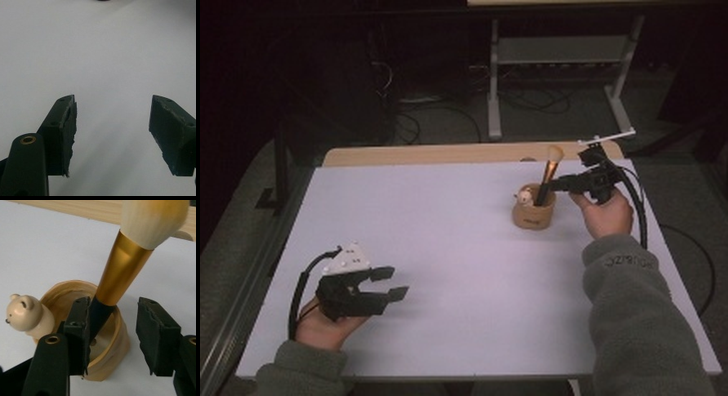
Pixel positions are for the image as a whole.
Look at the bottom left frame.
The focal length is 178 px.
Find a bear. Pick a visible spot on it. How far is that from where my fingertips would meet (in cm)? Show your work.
Where the fingertips would meet: pixel (110, 308), depth ≈ 11.2 cm
Bear: pixel (24, 313), depth ≈ 12.2 cm
Forward = object depth - fingertip depth = 12.2 - 11.2 = 1.0 cm
Right of the fingertips ≈ -5.8 cm
Down from the fingertips ≈ 0.5 cm
Distance = √(forward² + right² + down²) = √(1.0² + (-5.8)² + 0.5²) = 5.9 cm
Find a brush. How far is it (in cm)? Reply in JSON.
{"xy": [125, 264], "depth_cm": 10.0}
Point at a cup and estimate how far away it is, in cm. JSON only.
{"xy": [115, 350], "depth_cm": 13.6}
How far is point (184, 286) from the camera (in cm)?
21.2
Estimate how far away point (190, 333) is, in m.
0.186
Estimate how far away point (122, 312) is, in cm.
21.8
